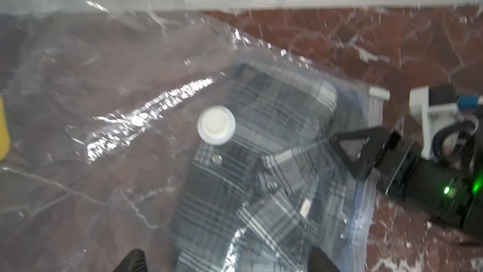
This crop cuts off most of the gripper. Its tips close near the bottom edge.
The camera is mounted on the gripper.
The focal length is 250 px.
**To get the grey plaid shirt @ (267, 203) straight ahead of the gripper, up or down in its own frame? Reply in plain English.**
Go down.

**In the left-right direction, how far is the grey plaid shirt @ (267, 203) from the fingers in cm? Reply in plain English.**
Just about 5.8 cm to the right.

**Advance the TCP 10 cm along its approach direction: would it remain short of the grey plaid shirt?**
Yep

